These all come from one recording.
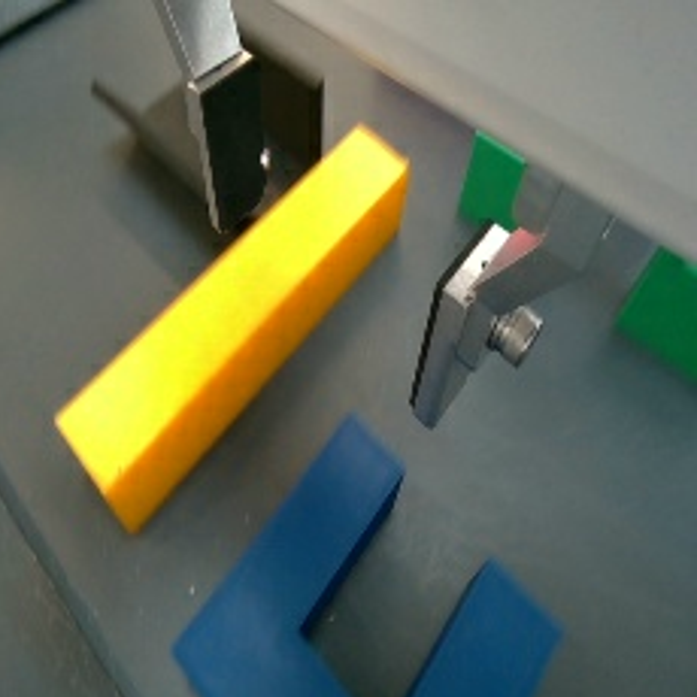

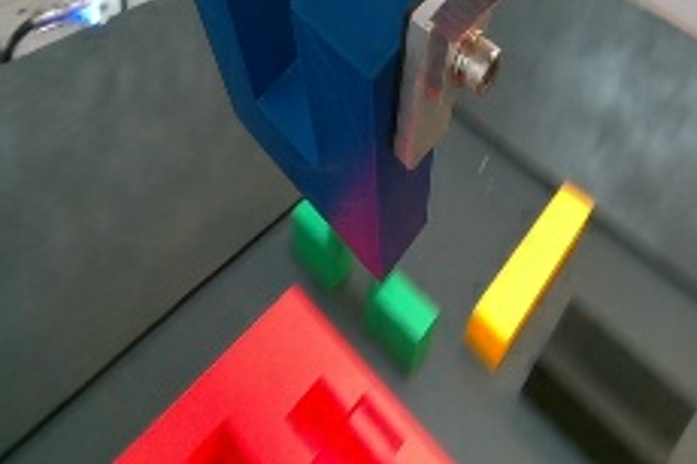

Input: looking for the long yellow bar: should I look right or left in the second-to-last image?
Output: left
